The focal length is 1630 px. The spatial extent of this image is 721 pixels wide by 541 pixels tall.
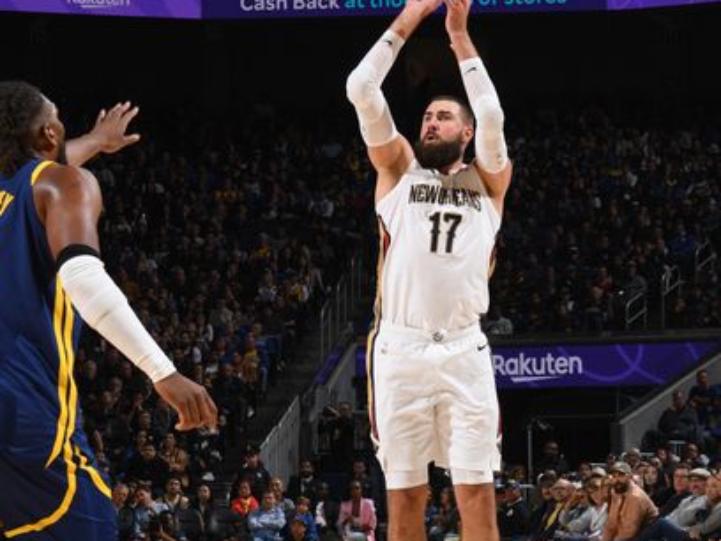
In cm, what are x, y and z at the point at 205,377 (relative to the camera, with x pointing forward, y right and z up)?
(2230, -211, -146)

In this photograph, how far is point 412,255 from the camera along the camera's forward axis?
572cm

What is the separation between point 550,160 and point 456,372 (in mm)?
23912

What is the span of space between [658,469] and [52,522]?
11.4 meters

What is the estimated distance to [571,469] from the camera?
2390cm

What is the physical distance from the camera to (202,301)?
2430 centimetres

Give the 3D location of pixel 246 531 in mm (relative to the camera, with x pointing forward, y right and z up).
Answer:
(18076, -1268, -2898)

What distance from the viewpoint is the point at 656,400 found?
21.4 meters

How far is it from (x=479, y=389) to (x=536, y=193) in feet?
73.8

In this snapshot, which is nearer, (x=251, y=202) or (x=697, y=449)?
(x=697, y=449)

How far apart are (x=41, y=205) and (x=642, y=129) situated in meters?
26.8

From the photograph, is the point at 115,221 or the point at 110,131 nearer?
the point at 110,131

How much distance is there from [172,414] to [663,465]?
7600 mm

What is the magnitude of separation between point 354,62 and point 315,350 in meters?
9.70

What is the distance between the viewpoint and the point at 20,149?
4505 millimetres

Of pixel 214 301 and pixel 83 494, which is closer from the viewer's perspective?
pixel 83 494

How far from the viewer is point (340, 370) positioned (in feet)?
77.2

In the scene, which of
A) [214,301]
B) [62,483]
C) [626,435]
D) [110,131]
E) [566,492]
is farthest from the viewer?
[214,301]

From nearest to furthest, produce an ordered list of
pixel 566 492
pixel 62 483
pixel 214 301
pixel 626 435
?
pixel 62 483 → pixel 566 492 → pixel 626 435 → pixel 214 301

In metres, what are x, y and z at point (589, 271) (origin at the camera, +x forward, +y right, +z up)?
(25.36, 3.55, -0.01)

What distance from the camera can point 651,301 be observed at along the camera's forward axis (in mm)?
24388

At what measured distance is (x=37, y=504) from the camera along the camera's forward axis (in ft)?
13.6

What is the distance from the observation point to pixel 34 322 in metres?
4.27
